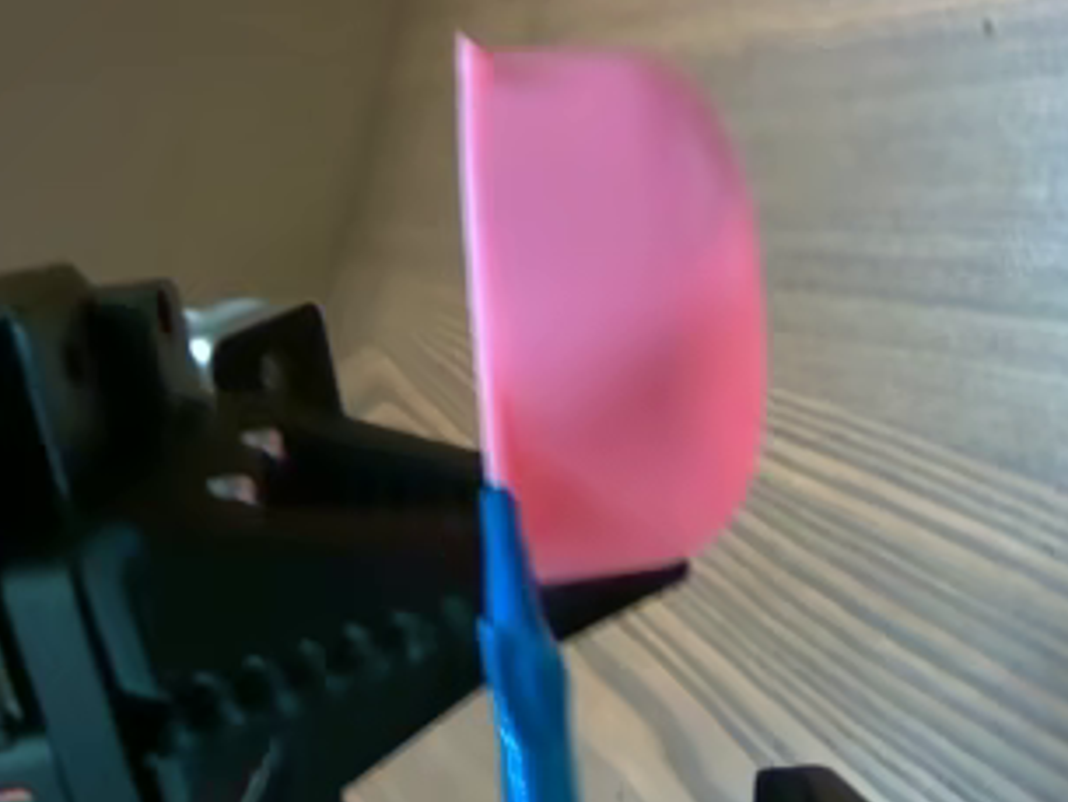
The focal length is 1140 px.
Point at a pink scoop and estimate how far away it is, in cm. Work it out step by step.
Pixel: (607, 204)
Edge pixels: (598, 51), (635, 568)
Span in the image = √((635 - 598)² + (568 - 51)²) = 518 px
Actual span ≈ 6.5 cm
Depth = focal length · actual span / span in the image = 1140 · 6.5 / 518 = 14.3 cm
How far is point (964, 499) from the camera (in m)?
0.300
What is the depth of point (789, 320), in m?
0.379
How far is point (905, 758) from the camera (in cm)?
30.2
